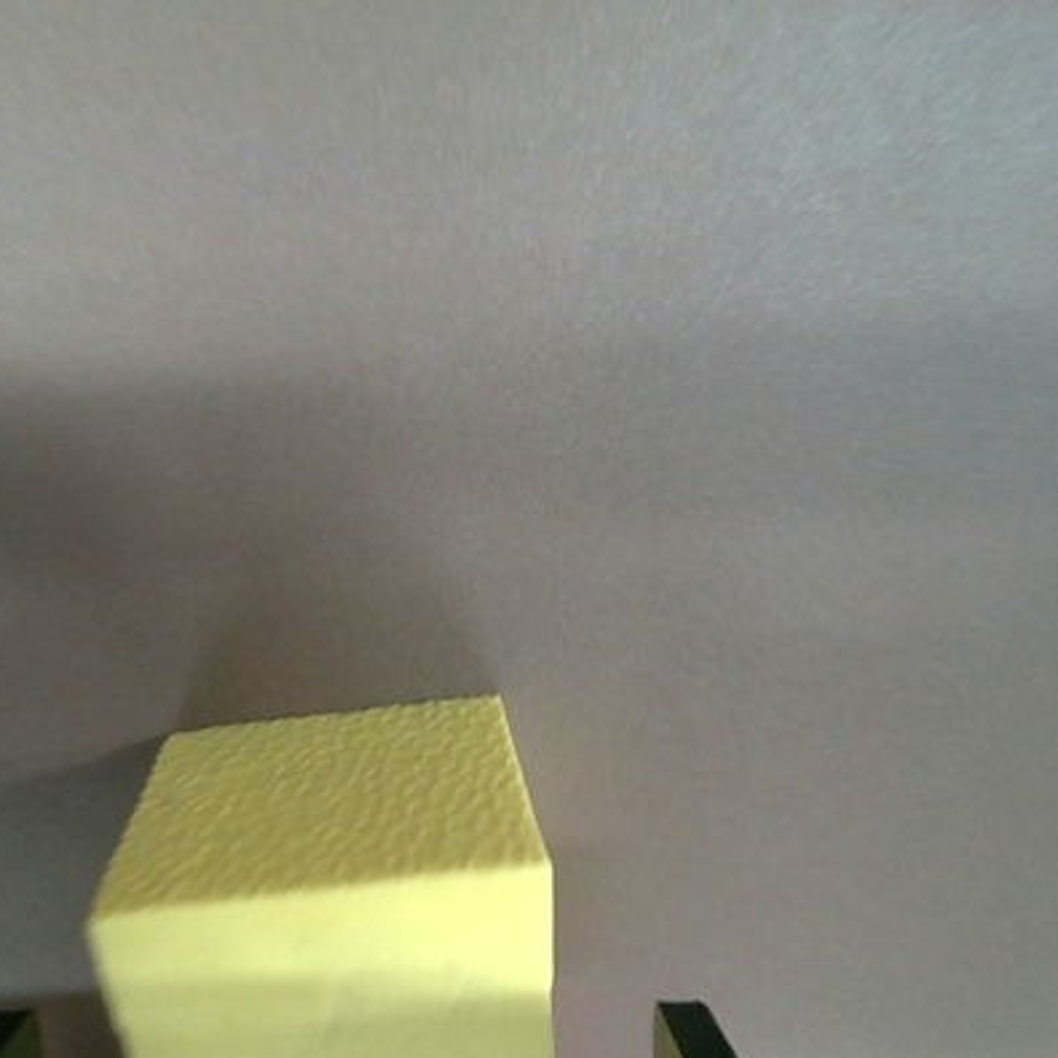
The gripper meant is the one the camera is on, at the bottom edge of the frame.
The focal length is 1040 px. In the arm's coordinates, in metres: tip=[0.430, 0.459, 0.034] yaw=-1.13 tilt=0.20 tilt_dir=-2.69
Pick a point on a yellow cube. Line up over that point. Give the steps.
Yellow cube: at (333, 1032)
Where the gripper would land: (350, 1024)
Offset right in the image ≈ -0.002 m
Offset up in the image ≈ 0.013 m
Image right, in the arm's axes = (cos(yaw), sin(yaw)) = (cos(-1.13), sin(-1.13)) = (0.427, -0.904)
Image up, in the arm's axes = (-sin(yaw), cos(yaw)) = (0.904, 0.427)
Move = offset right * image right + offset up * image up = -0.002 * (0.427, -0.904) + 0.013 * (0.904, 0.427) = (0.011, 0.007) m
New position = tip + move = (0.430, 0.459) + (0.011, 0.007) = (0.441, 0.466) m
Length of the move = sqrt(0.011^2 + 0.007^2) = 0.013 m
Already lined up (within 0.02 m)? 0.013 < 0.02, so yes
